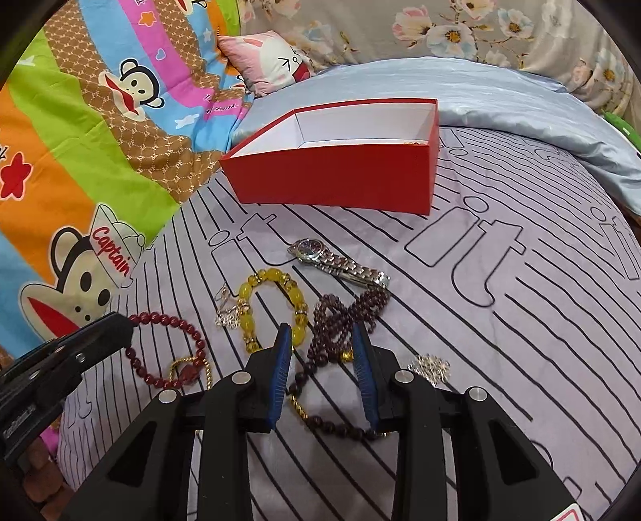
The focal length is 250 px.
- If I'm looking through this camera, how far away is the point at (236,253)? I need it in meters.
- Roughly 0.232 m
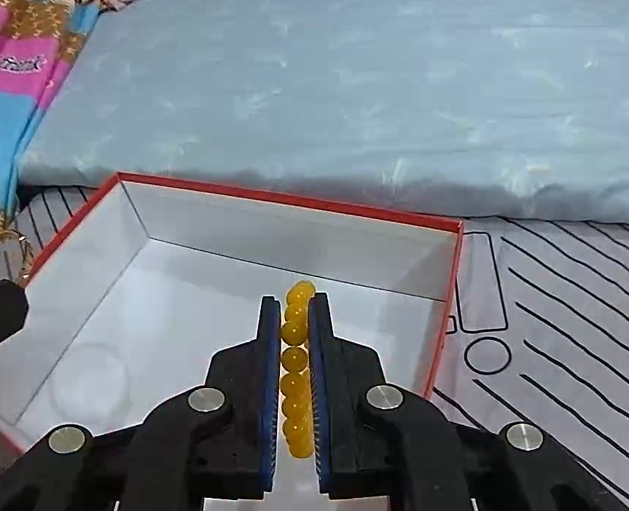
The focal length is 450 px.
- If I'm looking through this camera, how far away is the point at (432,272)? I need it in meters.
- Roughly 0.247 m
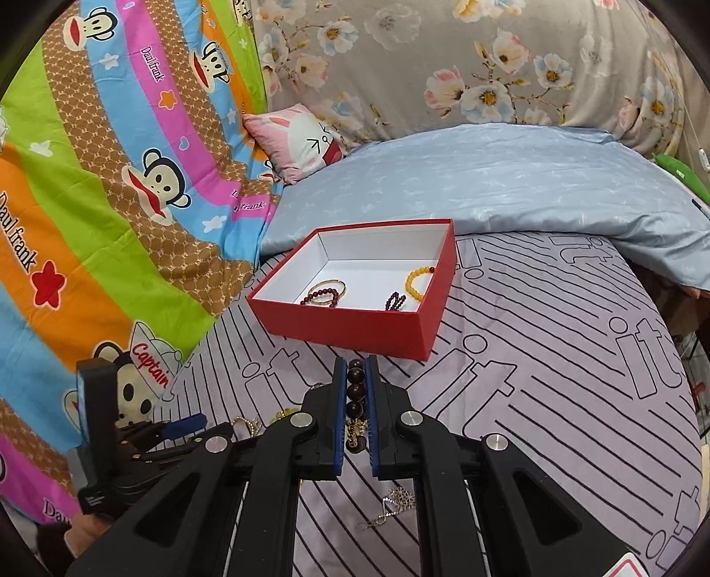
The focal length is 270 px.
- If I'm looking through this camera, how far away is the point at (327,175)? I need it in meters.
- Roughly 0.866 m
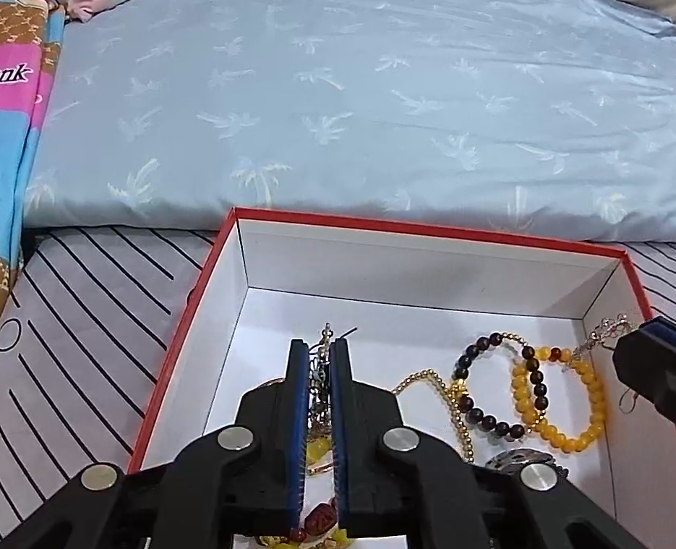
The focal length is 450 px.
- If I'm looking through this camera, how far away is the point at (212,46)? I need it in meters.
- Roughly 0.441 m
